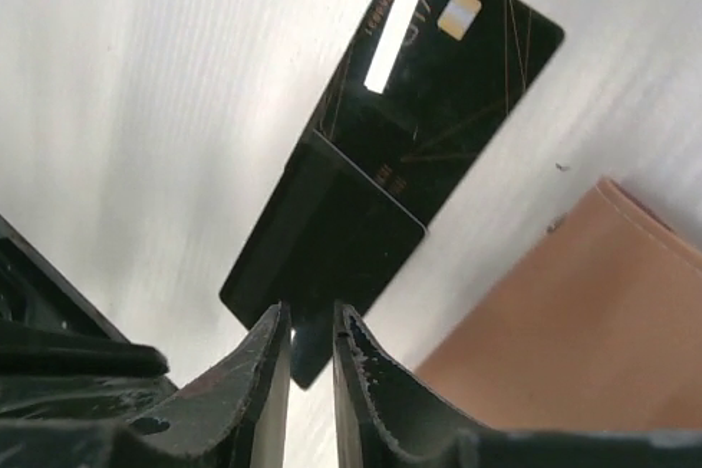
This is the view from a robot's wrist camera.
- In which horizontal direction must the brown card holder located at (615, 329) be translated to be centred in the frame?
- Left.
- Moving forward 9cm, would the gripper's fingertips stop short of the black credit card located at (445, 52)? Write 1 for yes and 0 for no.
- 0
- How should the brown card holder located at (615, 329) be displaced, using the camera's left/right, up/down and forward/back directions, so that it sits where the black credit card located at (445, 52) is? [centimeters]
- Left by 3.4cm, up by 7.3cm, forward by 2.5cm.
